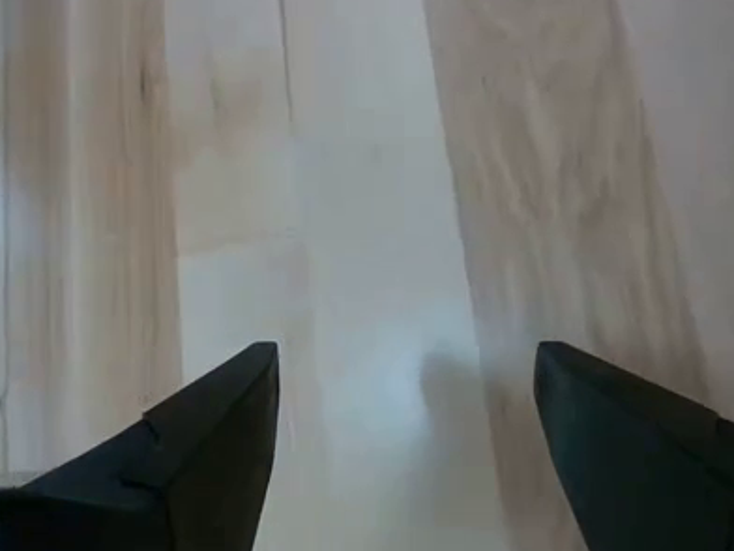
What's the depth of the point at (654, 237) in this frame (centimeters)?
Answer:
13.5 centimeters
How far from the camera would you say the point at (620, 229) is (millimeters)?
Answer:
137 millimeters
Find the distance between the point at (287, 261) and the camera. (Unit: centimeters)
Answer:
16.8 centimeters
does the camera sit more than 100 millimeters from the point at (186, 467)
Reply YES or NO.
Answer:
NO
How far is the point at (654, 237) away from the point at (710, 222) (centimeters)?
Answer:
1.1 centimeters
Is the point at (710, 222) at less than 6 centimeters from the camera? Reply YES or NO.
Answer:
NO
